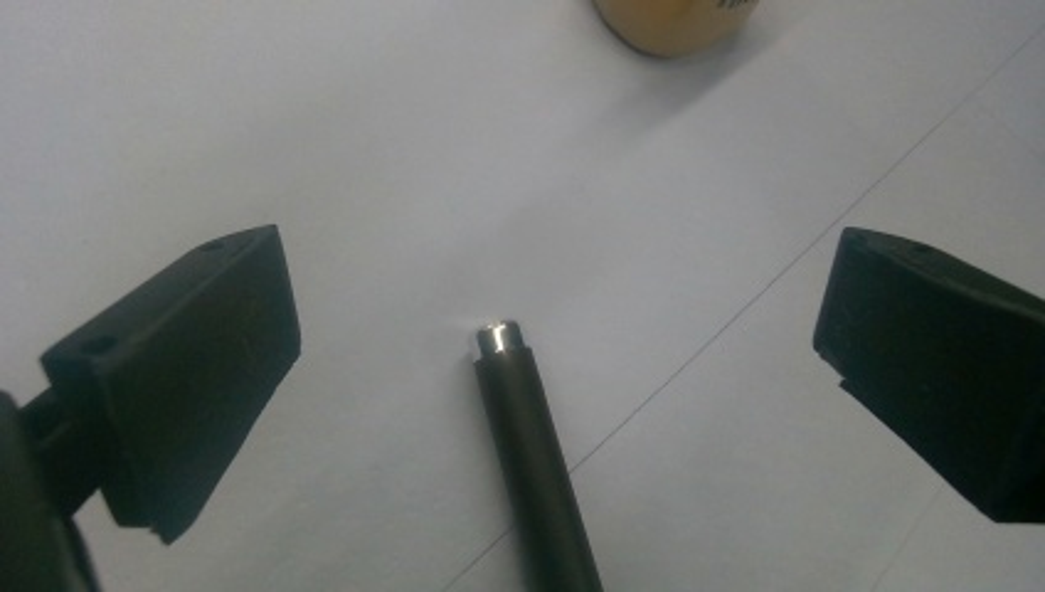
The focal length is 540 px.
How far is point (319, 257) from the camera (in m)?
0.18
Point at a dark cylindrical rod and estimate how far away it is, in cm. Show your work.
Location: (531, 464)
Edge pixels: (504, 470), (560, 453)
Span in pixels = sqrt((560 - 504)^2 + (470 - 453)^2) = 59 px
Physical span ≈ 1.8 cm
Depth = focal length * physical span / span in pixels = 540 * 1.8 / 59 = 16.5 cm
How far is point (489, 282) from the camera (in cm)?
19.1
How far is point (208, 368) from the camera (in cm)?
6.9
